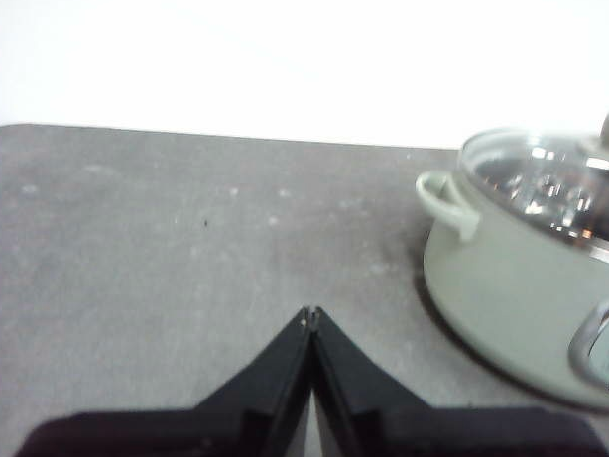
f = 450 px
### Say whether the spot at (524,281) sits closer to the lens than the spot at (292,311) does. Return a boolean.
True

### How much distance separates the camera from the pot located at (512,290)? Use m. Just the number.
0.319

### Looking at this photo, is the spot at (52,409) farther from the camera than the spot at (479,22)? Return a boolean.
False

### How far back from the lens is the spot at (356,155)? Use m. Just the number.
0.733

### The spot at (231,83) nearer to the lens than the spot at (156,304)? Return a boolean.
False

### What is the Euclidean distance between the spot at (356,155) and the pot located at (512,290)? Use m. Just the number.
0.450

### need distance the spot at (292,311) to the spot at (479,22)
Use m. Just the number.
0.562

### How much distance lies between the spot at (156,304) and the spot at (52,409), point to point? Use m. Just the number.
0.114

